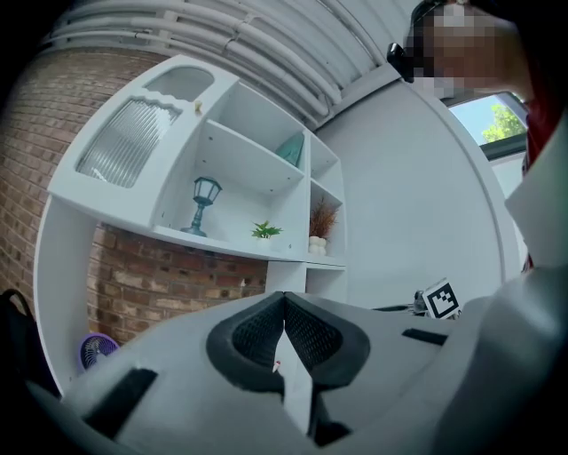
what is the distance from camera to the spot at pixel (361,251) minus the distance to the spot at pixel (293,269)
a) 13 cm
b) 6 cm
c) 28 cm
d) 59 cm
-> c
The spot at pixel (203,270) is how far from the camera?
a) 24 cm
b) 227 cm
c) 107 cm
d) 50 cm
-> d
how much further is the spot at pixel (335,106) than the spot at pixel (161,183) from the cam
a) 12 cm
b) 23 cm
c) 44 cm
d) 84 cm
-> d
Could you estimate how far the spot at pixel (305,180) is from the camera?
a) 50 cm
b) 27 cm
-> a
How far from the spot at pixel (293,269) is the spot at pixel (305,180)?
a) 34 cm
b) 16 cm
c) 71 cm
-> a
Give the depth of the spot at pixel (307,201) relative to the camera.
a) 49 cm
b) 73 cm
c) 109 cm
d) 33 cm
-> a
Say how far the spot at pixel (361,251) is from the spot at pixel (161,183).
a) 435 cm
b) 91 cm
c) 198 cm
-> b
